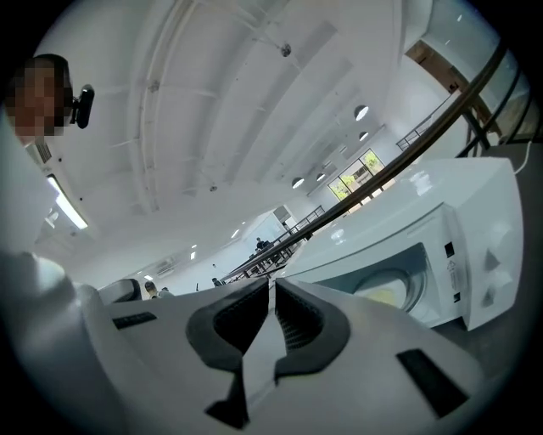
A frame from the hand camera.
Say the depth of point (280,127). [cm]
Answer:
370.4
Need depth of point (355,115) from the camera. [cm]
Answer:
275.2
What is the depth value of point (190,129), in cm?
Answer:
213.3
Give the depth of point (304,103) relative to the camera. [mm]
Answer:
3144
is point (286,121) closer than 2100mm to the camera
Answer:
nope
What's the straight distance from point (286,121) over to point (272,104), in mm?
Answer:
949
